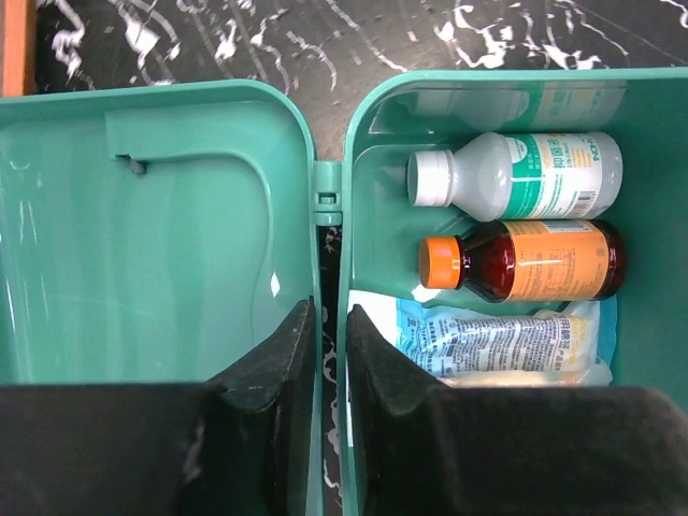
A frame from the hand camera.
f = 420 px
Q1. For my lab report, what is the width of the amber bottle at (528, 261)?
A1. 4.1 centimetres

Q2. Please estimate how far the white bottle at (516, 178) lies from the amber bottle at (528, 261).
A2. 4.1 centimetres

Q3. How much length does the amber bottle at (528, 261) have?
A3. 10.0 centimetres

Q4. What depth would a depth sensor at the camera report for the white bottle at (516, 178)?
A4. 19.6 centimetres

